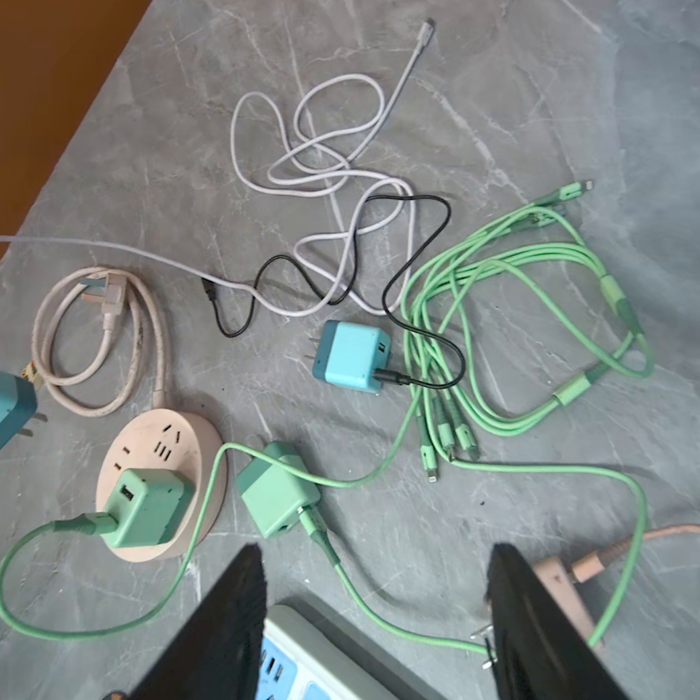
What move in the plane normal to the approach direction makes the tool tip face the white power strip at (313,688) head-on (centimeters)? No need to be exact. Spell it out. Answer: left three centimetres, then down twenty centimetres
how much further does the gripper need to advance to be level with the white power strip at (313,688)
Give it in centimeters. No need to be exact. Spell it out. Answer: seven centimetres
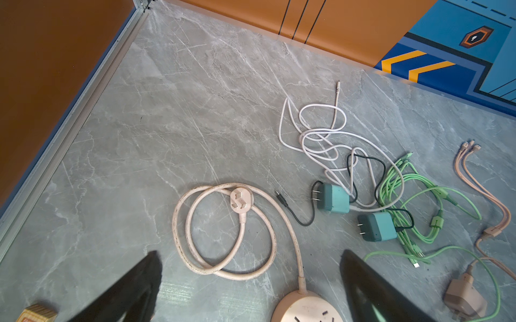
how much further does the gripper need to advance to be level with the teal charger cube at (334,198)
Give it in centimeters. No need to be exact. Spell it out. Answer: seventeen centimetres
